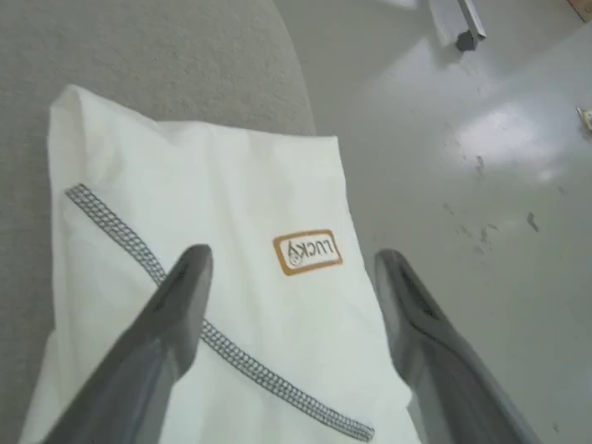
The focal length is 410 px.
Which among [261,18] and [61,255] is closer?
[61,255]

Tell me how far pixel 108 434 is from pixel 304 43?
913mm

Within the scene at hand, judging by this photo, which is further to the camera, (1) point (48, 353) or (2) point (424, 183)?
(2) point (424, 183)

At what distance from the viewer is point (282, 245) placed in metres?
0.201

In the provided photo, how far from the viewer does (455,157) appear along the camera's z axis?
1014 millimetres

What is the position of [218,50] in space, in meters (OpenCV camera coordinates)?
(-0.049, -0.110, 0.263)

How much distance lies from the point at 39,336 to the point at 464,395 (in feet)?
0.510

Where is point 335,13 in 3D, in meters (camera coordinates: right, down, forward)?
(0.093, -0.489, 0.970)

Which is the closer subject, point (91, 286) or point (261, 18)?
point (91, 286)

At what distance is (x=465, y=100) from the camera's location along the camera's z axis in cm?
112.8

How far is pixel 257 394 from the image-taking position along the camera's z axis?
17.1 centimetres

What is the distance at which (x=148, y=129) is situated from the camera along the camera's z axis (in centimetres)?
17.0

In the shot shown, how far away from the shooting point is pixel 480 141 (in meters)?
1.096

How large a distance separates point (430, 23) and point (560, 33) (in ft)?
2.919

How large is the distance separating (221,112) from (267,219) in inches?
3.33

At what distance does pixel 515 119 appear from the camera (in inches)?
48.68

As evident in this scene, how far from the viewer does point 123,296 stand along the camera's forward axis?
0.141 meters

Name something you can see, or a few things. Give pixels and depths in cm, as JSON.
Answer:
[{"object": "shirt", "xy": [210, 173], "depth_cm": 19.0}]
